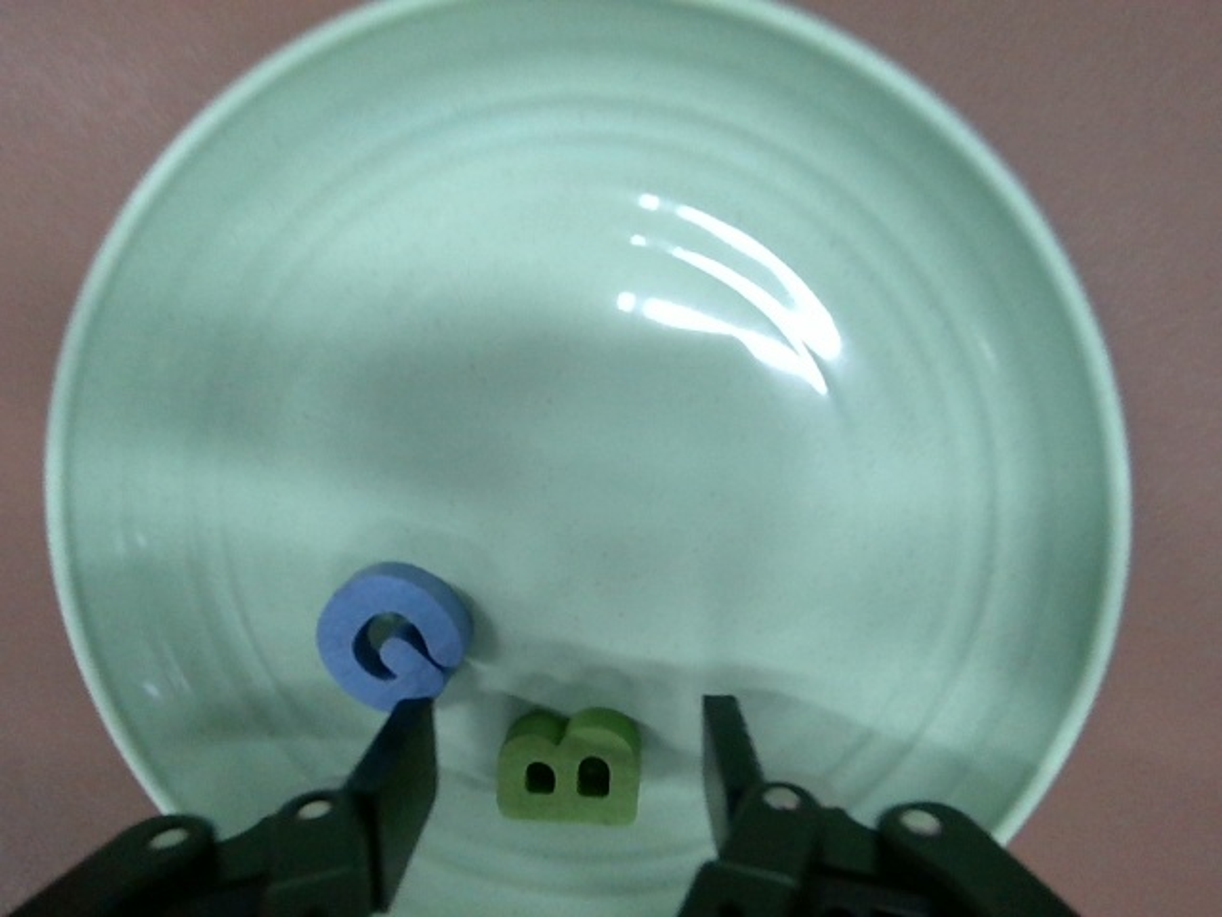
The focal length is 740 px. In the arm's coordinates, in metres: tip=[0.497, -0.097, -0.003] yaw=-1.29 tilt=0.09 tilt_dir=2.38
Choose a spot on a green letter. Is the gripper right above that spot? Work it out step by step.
Green letter: at (568, 765)
Spot straight below the gripper: (566, 730)
Error right in the image ≈ 0.002 m
Error up in the image ≈ -0.002 m
Image right, in the arm's axes = (cos(yaw), sin(yaw)) = (cos(-1.29), sin(-1.29)) = (0.277, -0.961)
Image up, in the arm's axes = (-sin(yaw), cos(yaw)) = (0.961, 0.277)
Move = error right * image right + error up * image up = 0.002 * (0.277, -0.961) + (-0.002) * (0.961, 0.277) = (-0.001, -0.002) m
Target = tip + move = (0.497, -0.097) + (-0.001, -0.002) = (0.496, -0.099) m
Length of the move = sqrt((-0.001)^2 + (-0.002)^2) = 0.002 m
Lined up (within 0.02 m)? 0.002 < 0.02, so yes
